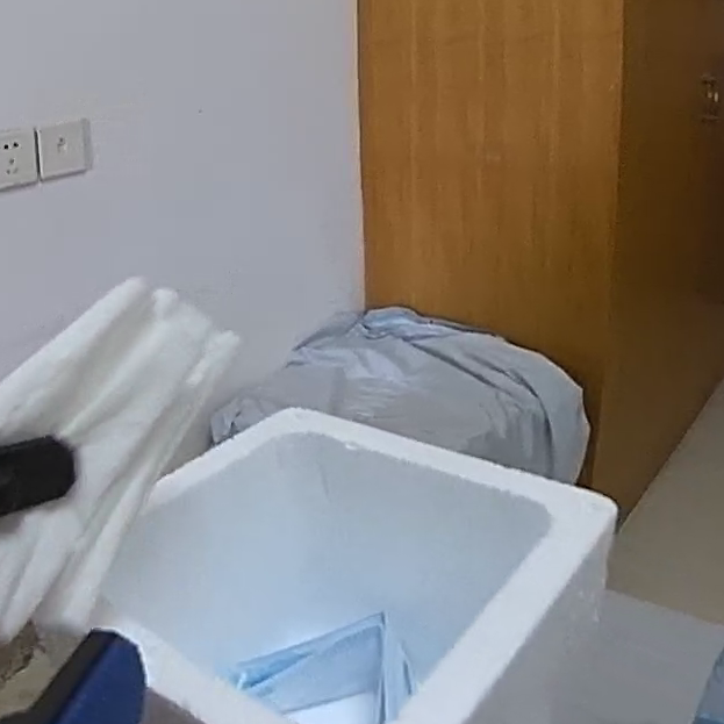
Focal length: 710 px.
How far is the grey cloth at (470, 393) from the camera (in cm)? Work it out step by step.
Actual size ≈ 61.2 cm
Endpoints: (277, 371), (583, 406)
Size in the image = √((583 − 277)² + (406 − 371)²) = 308 px
Distance from the camera = focal length × actual size ÷ size in the image = 710 × 61.2 ÷ 308 = 141.1 cm
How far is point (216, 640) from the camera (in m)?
0.324
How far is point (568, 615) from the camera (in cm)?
25.6
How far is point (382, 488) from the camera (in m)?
0.331
